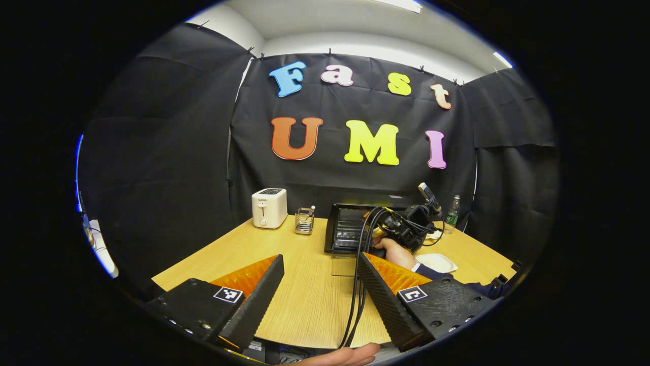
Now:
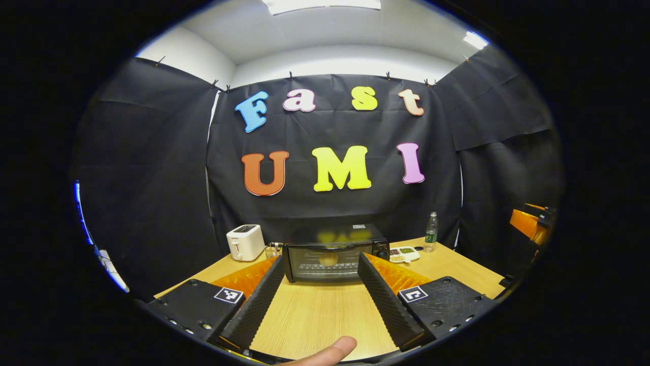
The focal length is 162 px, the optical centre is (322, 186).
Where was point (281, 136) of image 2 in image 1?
[316, 104]
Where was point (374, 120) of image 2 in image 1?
[406, 105]
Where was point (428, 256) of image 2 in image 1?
[447, 238]
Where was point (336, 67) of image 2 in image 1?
[373, 53]
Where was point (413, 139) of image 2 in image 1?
[440, 128]
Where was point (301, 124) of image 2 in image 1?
[338, 96]
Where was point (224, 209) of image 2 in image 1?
[244, 171]
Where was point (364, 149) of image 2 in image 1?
[396, 129]
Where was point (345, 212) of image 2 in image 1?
[371, 185]
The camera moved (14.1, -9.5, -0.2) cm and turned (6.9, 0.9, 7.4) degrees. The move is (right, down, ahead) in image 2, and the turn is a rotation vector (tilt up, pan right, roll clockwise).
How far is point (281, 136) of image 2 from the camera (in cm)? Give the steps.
Same point in image 1: (316, 104)
Lens distortion: too large to triangulate
Estimated depth ≈ 94.3 cm
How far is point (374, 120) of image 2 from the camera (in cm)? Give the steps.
Same point in image 1: (406, 105)
Lens distortion: too large to triangulate
Estimated depth ≈ 95.1 cm
